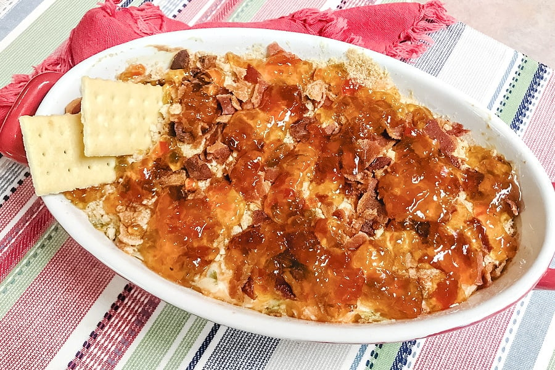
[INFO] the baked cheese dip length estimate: 26.7 centimetres
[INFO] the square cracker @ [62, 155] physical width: 4.8 centimetres
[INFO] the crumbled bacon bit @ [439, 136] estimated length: 2.4 centimetres
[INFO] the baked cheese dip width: 15.7 centimetres
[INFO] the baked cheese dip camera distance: 42.1 centimetres
